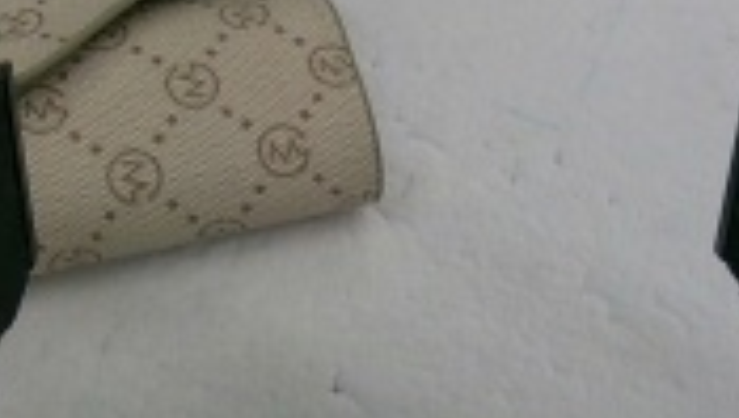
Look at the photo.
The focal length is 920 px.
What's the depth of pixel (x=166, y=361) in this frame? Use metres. approx. 0.144m
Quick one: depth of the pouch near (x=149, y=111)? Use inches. approx. 5.6in
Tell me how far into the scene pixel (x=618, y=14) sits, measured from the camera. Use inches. approx. 8.0in
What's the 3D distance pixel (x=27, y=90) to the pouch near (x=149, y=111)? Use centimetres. approx. 1.9cm
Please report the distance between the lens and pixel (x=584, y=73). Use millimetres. approx. 191mm
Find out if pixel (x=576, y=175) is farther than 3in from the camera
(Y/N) Y
